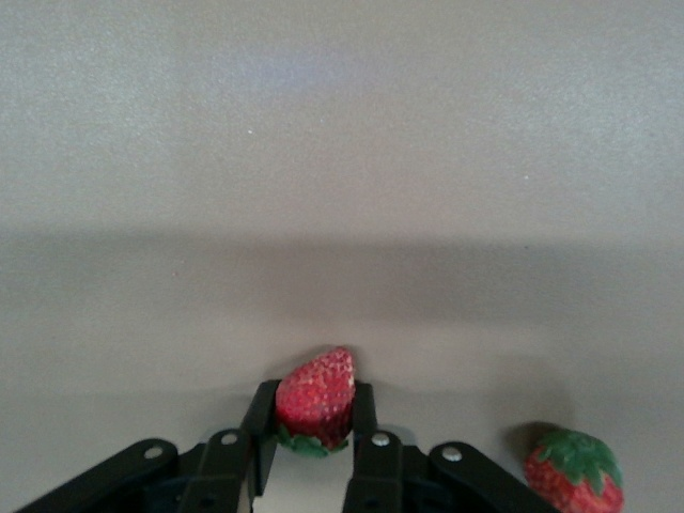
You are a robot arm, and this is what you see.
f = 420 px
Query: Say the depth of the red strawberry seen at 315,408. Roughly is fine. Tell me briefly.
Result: Somewhere near 14 cm.
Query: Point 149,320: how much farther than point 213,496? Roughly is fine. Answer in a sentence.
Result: My estimate is 6 cm.
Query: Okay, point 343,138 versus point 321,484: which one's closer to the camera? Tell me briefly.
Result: Looks like point 343,138.
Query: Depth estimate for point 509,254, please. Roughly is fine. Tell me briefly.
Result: 15 cm.
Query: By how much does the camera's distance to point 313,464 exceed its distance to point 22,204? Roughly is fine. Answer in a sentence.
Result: My estimate is 2 cm.
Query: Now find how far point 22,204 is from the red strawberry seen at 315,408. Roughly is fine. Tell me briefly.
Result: About 12 cm, straight-line.
